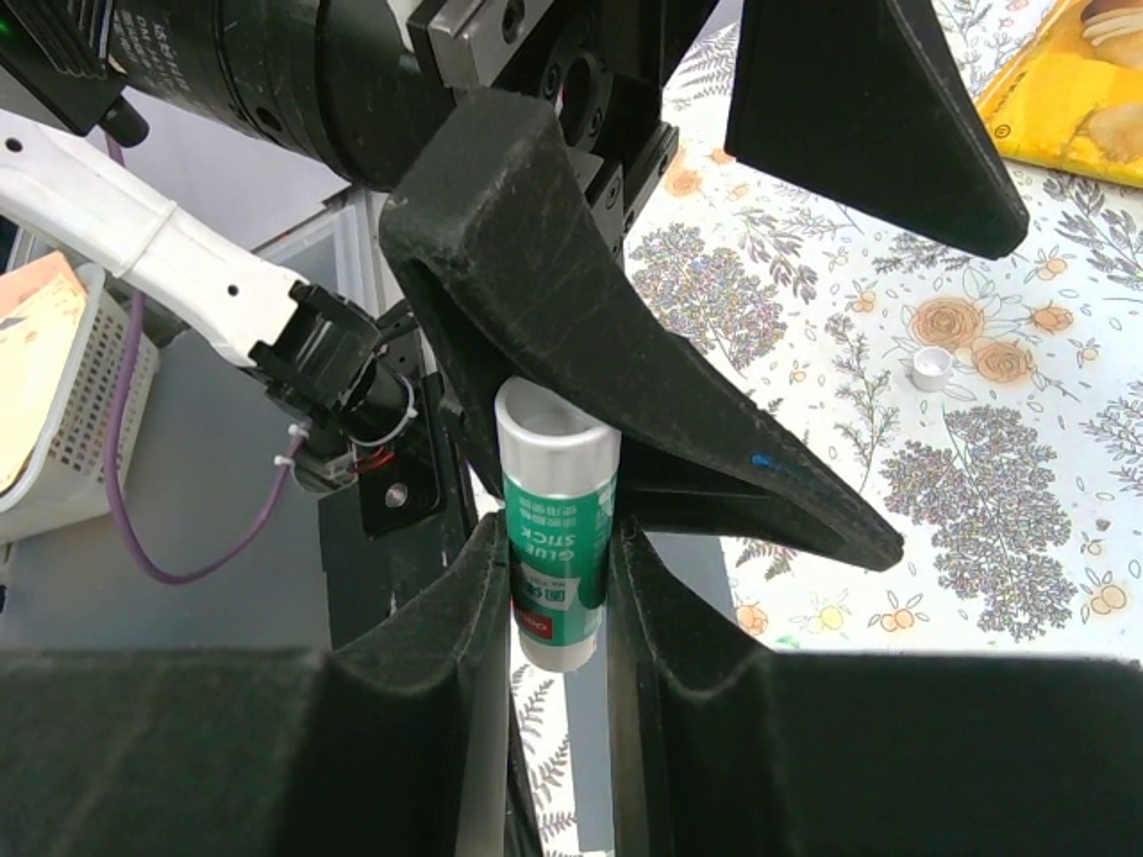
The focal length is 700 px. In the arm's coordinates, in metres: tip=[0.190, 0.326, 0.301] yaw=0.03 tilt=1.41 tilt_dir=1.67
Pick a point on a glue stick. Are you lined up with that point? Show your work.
Glue stick: at (558, 450)
Going straight down, the gripper lands at: (565, 526)
Gap right in the image ≈ 0.017 m
Gap up in the image ≈ -0.008 m (measured in the arm's xy plane; from this camera angle, the point appears above the landing spot)
Image right, in the arm's axes = (cos(yaw), sin(yaw)) = (cos(0.03), sin(0.03)) = (1.000, 0.030)
Image up, in the arm's axes = (-sin(yaw), cos(yaw)) = (-0.030, 1.000)
Move = gap right * image right + gap up * image up = 0.017 * (1.000, 0.030) + (-0.008) * (-0.030, 1.000) = (0.017, -0.007) m
Target = tip + move = (0.190, 0.326) + (0.017, -0.007) = (0.207, 0.319) m
Distance to move = sqrt(0.017^2 + (-0.007)^2) = 0.018 m
Lined up (within 0.02 m)? 0.018 < 0.02, so yes
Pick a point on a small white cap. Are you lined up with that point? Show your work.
Small white cap: at (931, 361)
Going straight down, the gripper lands at: (565, 526)
Gap right in the image ≈ 0.124 m
Gap up in the image ≈ 0.192 m
Image right, in the arm's axes = (cos(yaw), sin(yaw)) = (cos(0.03), sin(0.03)) = (1.000, 0.030)
Image up, in the arm's axes = (-sin(yaw), cos(yaw)) = (-0.030, 1.000)
Move = gap right * image right + gap up * image up = 0.124 * (1.000, 0.030) + 0.192 * (-0.030, 1.000) = (0.118, 0.196) m
Target = tip + move = (0.190, 0.326) + (0.118, 0.196) = (0.308, 0.522) m
Distance to move = sqrt(0.118^2 + 0.196^2) = 0.229 m
Lined up (within 0.02 m)? 0.229 >= 0.02, so no
